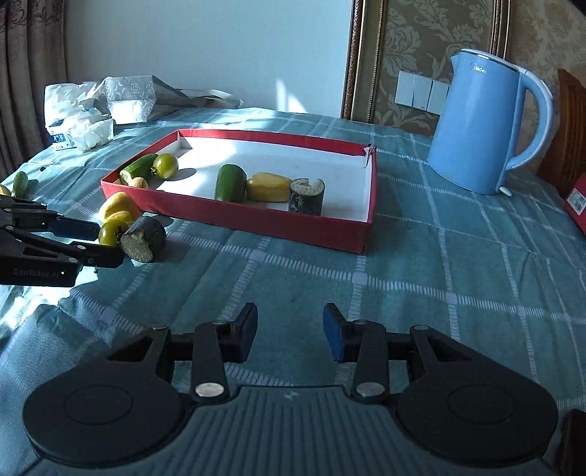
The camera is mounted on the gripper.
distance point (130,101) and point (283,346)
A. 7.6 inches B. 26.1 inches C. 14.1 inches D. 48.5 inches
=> B
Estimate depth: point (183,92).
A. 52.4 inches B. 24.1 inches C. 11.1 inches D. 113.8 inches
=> B
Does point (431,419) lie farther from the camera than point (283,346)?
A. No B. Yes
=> A
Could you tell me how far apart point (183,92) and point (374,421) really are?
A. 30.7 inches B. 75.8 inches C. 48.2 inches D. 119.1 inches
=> A
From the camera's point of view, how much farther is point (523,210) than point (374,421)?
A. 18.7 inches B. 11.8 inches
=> B
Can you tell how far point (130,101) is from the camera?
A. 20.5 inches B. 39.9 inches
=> A
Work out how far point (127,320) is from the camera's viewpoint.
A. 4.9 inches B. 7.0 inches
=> B
